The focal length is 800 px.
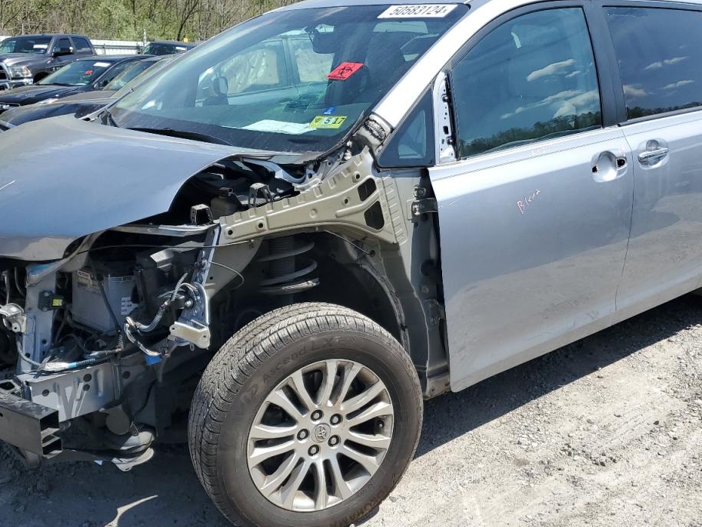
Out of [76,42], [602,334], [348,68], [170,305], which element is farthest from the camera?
[76,42]

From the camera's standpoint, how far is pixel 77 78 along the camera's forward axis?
14.3 m

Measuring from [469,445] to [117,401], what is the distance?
1.67 metres

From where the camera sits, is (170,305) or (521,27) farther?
(521,27)

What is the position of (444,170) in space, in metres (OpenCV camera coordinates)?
(0.37, -0.37, 3.15)

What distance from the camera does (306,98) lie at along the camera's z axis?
3.41 metres

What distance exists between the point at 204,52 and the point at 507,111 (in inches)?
67.8

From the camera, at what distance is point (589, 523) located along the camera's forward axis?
3.15 metres

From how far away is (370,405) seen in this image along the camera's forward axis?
3.05 meters

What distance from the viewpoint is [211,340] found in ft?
10.6

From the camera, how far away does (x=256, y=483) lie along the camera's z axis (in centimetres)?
283

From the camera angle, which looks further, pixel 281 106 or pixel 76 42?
pixel 76 42

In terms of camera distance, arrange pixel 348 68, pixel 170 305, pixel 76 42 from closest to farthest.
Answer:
pixel 170 305 → pixel 348 68 → pixel 76 42

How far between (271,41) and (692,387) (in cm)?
289

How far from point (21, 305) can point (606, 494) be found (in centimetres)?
247

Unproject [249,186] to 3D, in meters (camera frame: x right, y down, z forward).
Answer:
(-0.37, -0.28, 2.96)

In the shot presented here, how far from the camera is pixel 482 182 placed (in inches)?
127

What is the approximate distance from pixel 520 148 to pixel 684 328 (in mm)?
2466

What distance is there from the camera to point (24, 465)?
314 centimetres

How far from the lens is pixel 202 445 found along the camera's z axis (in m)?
2.72

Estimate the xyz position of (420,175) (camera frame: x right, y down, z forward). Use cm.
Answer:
(27, -34, 311)

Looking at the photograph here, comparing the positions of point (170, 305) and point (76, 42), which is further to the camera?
point (76, 42)

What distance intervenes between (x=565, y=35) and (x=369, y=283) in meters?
1.55
